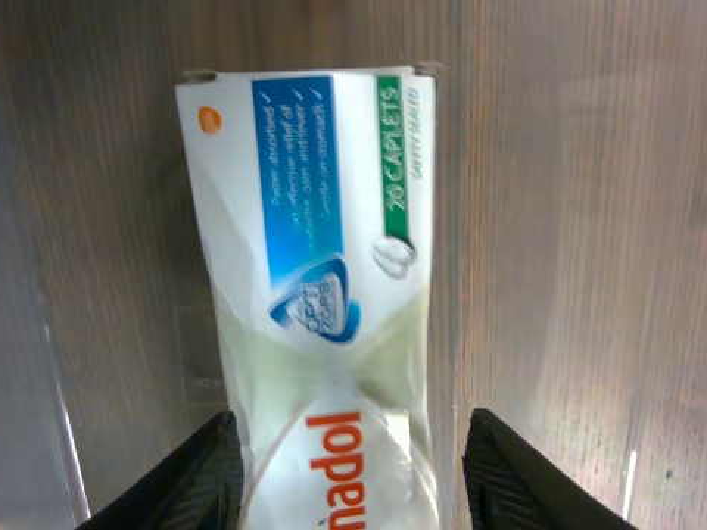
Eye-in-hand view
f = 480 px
In this picture, how far from the camera is the surface at x=516, y=405 in millimeters?
Answer:
146
The surface at x=653, y=370 — depth in millimeters?
Answer:
147
How do the surface at x=410, y=217 and the surface at x=383, y=37 compare, which is closer to the camera?
Answer:
surface at x=410, y=217
Depth estimate for the surface at x=198, y=392, please. Measure in millimeters.
Answer:
135
How far is the surface at x=653, y=370 to the surface at x=517, y=220 in millimeters?
Answer:
68
Estimate, in the real 3D scene, the distance from the surface at x=516, y=405 to the surface at x=410, y=217. Measure in millimeters.
Answer:
84
